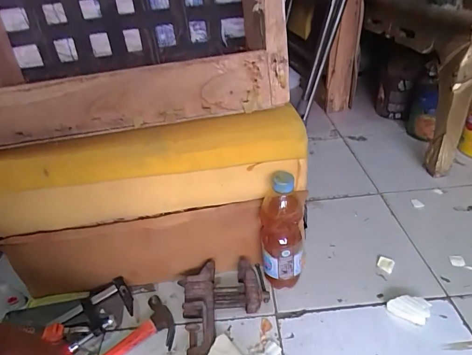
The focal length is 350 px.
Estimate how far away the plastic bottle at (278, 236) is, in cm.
60.0
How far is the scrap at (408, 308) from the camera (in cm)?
57.7
